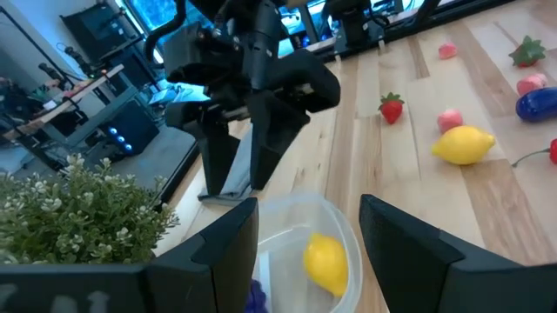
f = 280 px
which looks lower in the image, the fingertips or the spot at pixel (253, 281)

the spot at pixel (253, 281)

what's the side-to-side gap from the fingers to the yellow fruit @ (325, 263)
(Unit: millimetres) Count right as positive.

+31

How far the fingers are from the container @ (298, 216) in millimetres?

276

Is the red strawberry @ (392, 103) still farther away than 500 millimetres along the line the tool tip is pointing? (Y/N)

N

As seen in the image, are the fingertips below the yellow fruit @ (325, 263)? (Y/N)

N

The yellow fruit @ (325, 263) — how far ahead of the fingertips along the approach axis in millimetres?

118

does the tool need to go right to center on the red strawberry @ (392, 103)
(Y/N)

Y

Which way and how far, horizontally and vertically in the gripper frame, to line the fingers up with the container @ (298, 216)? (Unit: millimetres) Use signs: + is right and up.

+13, -146

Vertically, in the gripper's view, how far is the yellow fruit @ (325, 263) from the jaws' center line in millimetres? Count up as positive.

-127

